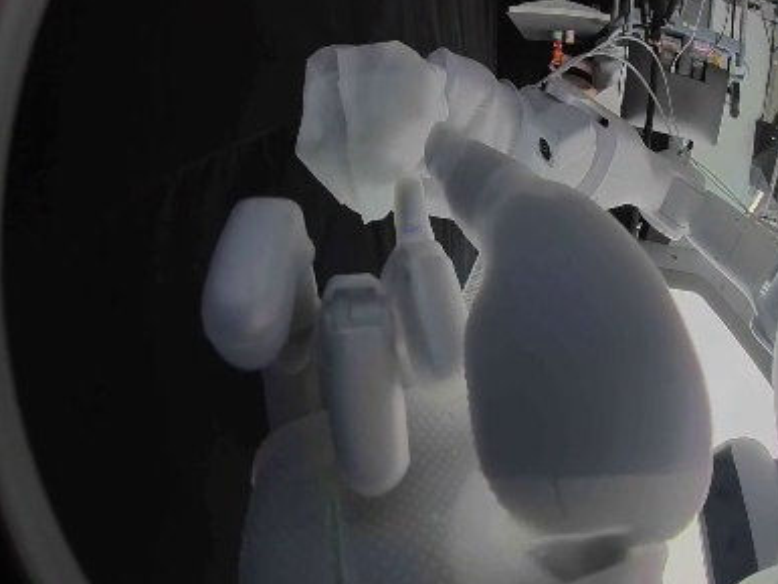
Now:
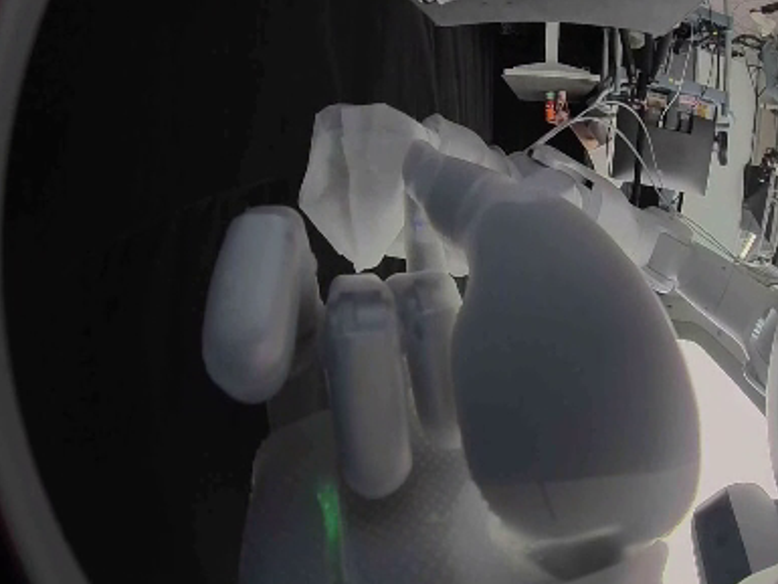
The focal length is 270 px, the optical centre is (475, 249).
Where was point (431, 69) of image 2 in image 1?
[432, 6]
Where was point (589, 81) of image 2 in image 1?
[598, 21]
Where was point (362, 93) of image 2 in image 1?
[359, 34]
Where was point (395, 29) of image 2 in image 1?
out of view
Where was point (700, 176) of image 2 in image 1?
[711, 126]
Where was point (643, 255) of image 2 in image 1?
[656, 200]
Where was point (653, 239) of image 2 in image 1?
[666, 184]
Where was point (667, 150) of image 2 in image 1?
[679, 97]
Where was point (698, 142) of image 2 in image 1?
[710, 91]
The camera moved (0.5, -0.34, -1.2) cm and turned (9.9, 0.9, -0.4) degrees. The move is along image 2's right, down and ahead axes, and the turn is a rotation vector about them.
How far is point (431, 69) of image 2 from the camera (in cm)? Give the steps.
In image 1: (432, 6)
Lens distortion: too large to triangulate
Depth: about 136.0 cm
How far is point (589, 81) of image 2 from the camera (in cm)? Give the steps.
In image 1: (598, 21)
Lens distortion: too large to triangulate
Depth: about 147.0 cm
